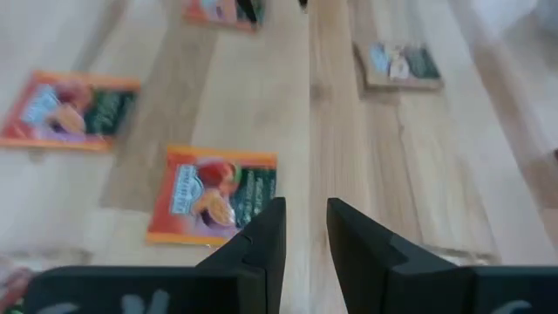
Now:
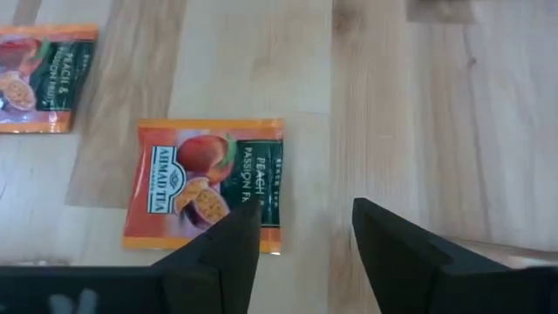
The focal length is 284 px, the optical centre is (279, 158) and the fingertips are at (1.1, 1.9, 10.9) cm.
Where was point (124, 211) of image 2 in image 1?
[148, 213]
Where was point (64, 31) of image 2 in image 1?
[113, 83]
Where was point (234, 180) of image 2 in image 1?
[239, 193]
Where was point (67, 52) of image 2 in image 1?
[113, 97]
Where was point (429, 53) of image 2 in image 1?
[374, 121]
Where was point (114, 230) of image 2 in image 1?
[138, 228]
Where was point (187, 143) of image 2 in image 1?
[205, 164]
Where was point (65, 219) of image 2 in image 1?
[96, 218]
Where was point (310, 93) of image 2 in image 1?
[295, 139]
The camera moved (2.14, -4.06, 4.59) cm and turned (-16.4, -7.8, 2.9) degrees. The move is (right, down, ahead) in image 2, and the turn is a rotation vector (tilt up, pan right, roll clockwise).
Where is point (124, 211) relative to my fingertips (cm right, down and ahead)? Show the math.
Match in image 1: (148, 213)
Lens distortion: small
Without the rotation = (148, 213) rotated by (16.4, 7.8, -2.9) degrees = (195, 135)
Shift in y = 135 - 211 = -76 px
Pixels from centre = 135 - 158 = -23 px
Depth = (focal length * move down - pixels from centre * move ahead) / shift = (284 * (-4.06) - (-23) * 4.59) / (-76) = (-1153.04 - (-105.57)) / (-76) = -1047.47 / (-76) = 13.8 cm
Right of the camera = (x - centre x) * depth / focal length = (124 - 279) * 13.8 / 284 = -7.5 cm
Down from the camera = (y - centre y) * depth / focal length = (211 - 158) * 13.8 / 284 = 2.6 cm
From the fingertips = (right, down, depth) - fingertips = (-7.5, 2.6, 13.8) - (1.1, 1.9, 10.9) = (-8.6, 0.7, 2.9) cm
Between the fingers? no
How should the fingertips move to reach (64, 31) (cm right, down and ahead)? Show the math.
Match in image 1: (113, 83)
Lens distortion: small
Without the rotation = (113, 83) rotated by (16.4, 7.8, -2.9) degrees = (140, 4)
Shift in x = 140 - 64 = 76 px
Pixels from centre = 140 - 279 = -139 px
Depth = (focal length * move right - pixels from centre * move ahead) / shift = (284 * 2.14 - (-139) * 4.59) / 76 = (607.76 - (-638.01)) / 76 = 1245.77 / 76 = 16.4 cm
Right of the camera ~ -12.6 cm
Down from the camera ~ -7.4 cm
From the fingertips = (right, down, depth) - fingertips = (-12.6, -7.4, 16.4) - (1.1, 1.9, 10.9) = (-13.7, -9.3, 5.5) cm
Between the fingers? no
